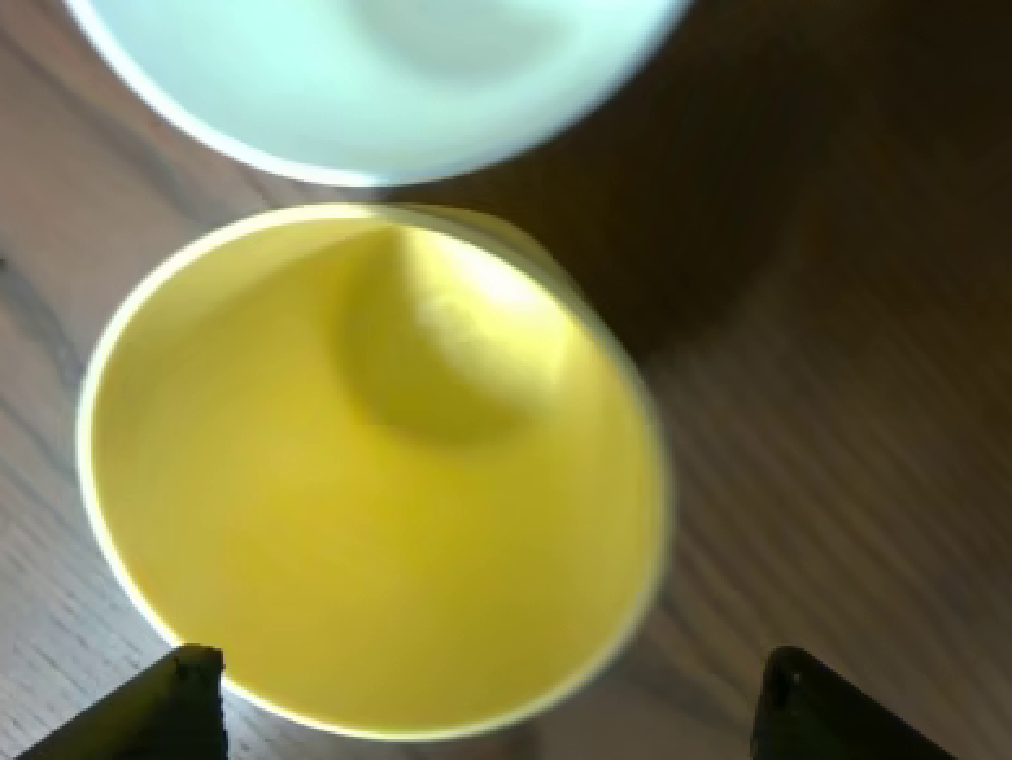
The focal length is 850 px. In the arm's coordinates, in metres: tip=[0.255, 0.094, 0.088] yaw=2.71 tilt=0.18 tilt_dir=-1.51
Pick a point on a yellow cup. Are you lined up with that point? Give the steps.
Yellow cup: at (374, 475)
Where the gripper would land: (507, 419)
Error right in the image ~ -0.026 m
Error up in the image ~ -0.008 m
Image right, in the arm's axes = (cos(yaw), sin(yaw)) = (cos(2.71), sin(2.71)) = (-0.908, 0.418)
Image up, in the arm's axes = (-sin(yaw), cos(yaw)) = (-0.418, -0.908)
Move = error right * image right + error up * image up = -0.026 * (-0.908, 0.418) + (-0.008) * (-0.418, -0.908) = (0.027, -0.004) m
Target = tip + move = (0.255, 0.094) + (0.027, -0.004) = (0.282, 0.090) m
Length of the move = sqrt(0.027**2 + (-0.004)**2) = 0.027 m
Lined up (within 0.02 m)? 0.027 >= 0.02, so no
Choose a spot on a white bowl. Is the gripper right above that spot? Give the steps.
White bowl: at (271, 22)
Where the gripper would land: (507, 419)
Error right in the image ~ -0.035 m
Error up in the image ~ 0.076 m
Image right, in the arm's axes = (cos(yaw), sin(yaw)) = (cos(2.71), sin(2.71)) = (-0.908, 0.418)
Image up, in the arm's axes = (-sin(yaw), cos(yaw)) = (-0.418, -0.908)
Move = error right * image right + error up * image up = -0.035 * (-0.908, 0.418) + 0.076 * (-0.418, -0.908) = (0.000, -0.084) m
Target = tip + move = (0.255, 0.094) + (0.000, -0.084) = (0.255, 0.010) m
Length of the move = sqrt(0.000**2 + (-0.084)**2) = 0.084 m
Lined up (within 0.02 m)? 0.084 >= 0.02, so no
